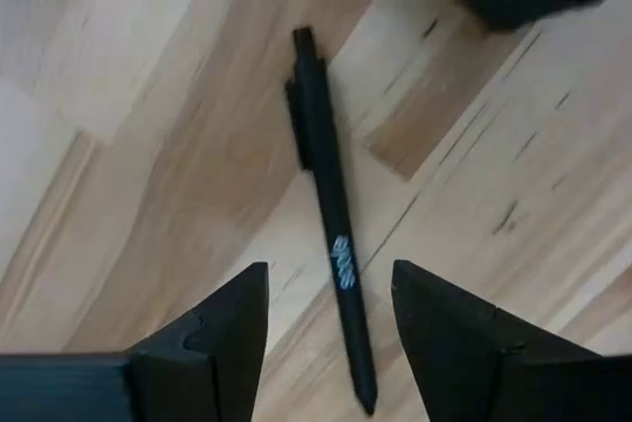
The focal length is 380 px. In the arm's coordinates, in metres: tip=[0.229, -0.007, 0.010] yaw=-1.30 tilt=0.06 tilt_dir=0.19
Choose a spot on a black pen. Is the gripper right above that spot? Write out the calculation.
Black pen: at (332, 229)
Where the gripper would land: (331, 252)
Gap right in the image ≈ 0.000 m
Gap up in the image ≈ 0.008 m
Image right, in the arm's axes = (cos(yaw), sin(yaw)) = (cos(-1.30), sin(-1.30)) = (0.267, -0.964)
Image up, in the arm's axes = (-sin(yaw), cos(yaw)) = (0.964, 0.267)
Move = gap right × image right + gap up × image up = 0.000 × (0.267, -0.964) + 0.008 × (0.964, 0.267) = (0.008, 0.002) m
New position = tip + move = (0.229, -0.007) + (0.008, 0.002) = (0.237, -0.005) m
Length of the move = √(0.008² + 0.002²) = 0.008 m
Lined up (within 0.02 m)? 0.008 < 0.02, so yes
